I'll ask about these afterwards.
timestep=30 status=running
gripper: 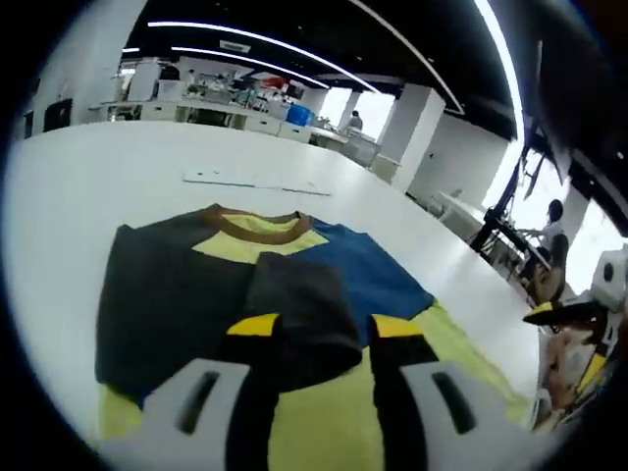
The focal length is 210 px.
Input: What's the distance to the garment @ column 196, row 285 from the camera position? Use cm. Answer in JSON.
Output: {"estimate_cm": 14}
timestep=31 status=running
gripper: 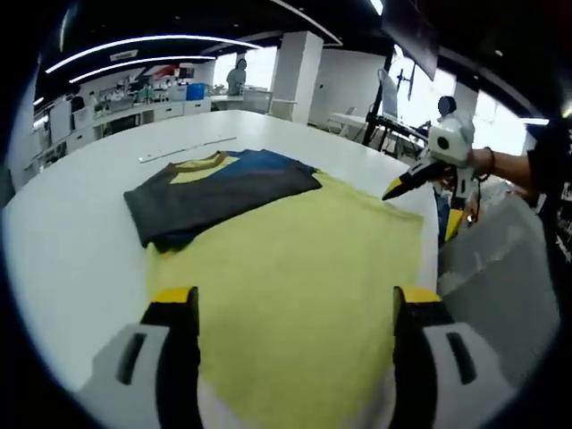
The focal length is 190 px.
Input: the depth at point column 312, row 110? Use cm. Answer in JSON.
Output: {"estimate_cm": 464}
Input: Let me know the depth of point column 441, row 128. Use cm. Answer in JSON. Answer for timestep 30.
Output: {"estimate_cm": 395}
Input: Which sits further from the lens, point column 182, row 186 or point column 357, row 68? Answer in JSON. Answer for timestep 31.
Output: {"estimate": "point column 357, row 68"}
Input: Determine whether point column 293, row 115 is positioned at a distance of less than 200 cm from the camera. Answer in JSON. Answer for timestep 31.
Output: {"estimate": false}
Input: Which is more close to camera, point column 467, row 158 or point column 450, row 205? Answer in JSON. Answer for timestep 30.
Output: {"estimate": "point column 450, row 205"}
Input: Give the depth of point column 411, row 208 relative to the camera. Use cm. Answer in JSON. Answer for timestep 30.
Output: {"estimate_cm": 63}
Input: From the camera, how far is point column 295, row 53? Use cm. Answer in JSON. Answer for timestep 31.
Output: {"estimate_cm": 313}
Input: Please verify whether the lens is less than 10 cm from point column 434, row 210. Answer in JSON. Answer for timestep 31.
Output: {"estimate": false}
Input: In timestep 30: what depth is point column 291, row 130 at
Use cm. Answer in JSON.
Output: {"estimate_cm": 215}
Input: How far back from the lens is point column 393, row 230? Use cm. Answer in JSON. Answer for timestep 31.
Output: {"estimate_cm": 26}
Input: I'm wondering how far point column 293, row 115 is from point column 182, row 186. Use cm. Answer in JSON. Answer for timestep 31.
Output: {"estimate_cm": 425}
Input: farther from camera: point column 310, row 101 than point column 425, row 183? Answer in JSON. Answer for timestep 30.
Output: {"estimate": true}
